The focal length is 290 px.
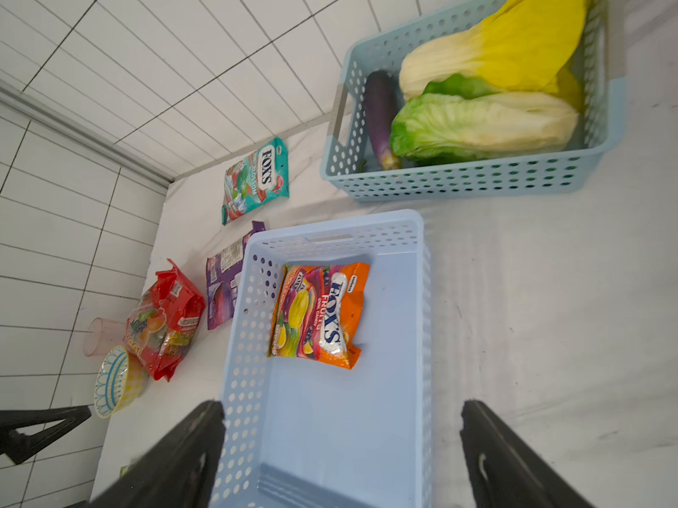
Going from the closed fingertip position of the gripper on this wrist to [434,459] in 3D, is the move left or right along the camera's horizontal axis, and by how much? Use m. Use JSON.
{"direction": "right", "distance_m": 0.098}

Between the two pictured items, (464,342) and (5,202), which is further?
(5,202)

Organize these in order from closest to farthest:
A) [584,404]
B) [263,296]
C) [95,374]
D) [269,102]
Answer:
[584,404], [263,296], [269,102], [95,374]

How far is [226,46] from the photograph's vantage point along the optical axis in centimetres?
45.3

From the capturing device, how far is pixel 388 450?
0.317 metres

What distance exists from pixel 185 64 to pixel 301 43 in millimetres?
209

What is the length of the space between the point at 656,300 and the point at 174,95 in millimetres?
741

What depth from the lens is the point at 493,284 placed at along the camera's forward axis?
313mm

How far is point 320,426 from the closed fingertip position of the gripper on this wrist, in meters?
0.310

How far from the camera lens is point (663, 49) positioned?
0.965 feet

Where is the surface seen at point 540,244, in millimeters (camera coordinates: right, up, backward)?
(216, 9, -301)

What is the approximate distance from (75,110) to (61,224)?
9.03 inches

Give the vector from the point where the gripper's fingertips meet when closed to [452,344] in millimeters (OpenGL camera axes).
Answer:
(125, -44, -222)

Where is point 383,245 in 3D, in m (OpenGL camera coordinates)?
(0.057, 0.010, -0.366)

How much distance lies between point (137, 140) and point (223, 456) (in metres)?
0.676

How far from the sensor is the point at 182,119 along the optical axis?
0.608m

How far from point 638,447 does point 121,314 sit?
89.6cm

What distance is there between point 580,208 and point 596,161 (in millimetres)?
64

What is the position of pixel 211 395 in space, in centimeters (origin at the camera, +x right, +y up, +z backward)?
(-21.4, -22.2, -47.9)

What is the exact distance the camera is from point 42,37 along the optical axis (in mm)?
471

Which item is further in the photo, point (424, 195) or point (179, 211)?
point (179, 211)

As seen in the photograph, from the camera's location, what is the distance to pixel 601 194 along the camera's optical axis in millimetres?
286

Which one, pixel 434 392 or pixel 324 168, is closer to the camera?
pixel 434 392

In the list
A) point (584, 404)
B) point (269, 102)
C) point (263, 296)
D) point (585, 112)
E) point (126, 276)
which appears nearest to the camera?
point (584, 404)

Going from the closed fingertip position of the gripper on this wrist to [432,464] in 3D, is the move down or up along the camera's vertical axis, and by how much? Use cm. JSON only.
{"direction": "down", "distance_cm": 15.2}

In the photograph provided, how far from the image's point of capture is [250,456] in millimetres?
380

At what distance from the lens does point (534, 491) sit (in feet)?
0.202
